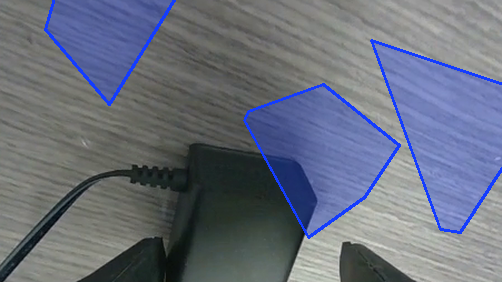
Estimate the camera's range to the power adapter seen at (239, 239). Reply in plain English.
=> 128 millimeters or so.
